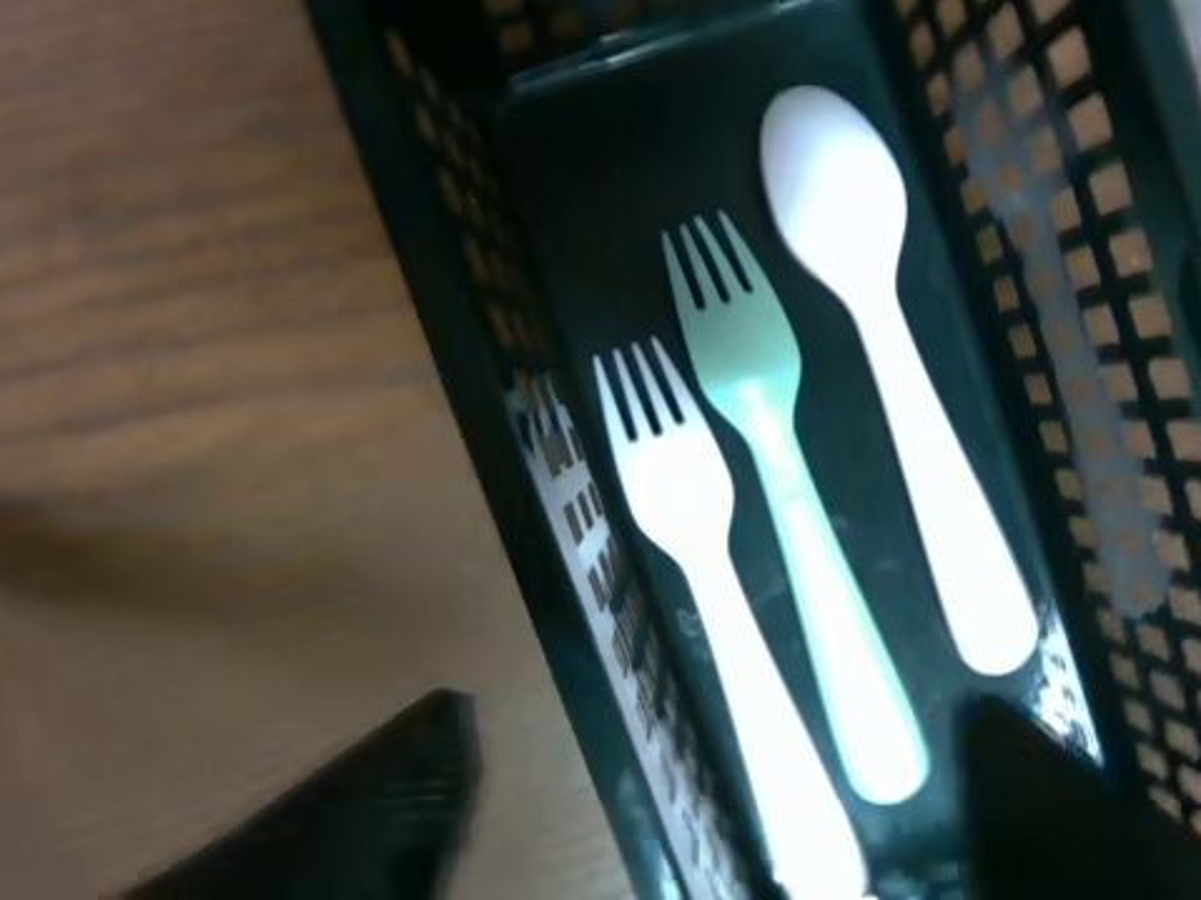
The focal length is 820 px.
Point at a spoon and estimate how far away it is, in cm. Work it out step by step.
Position in the image: (888, 374)
Endpoints: (801, 88), (996, 674)
Size in the image = √((996 - 801)² + (674 - 88)²) = 618 px
Real size ≈ 16.0 cm
Distance from the camera = focal length × real size / size in the image = 820 × 16.0 / 618 = 21.2 cm
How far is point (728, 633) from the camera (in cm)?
20.9
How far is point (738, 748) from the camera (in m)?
0.211
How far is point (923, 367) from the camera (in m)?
0.210
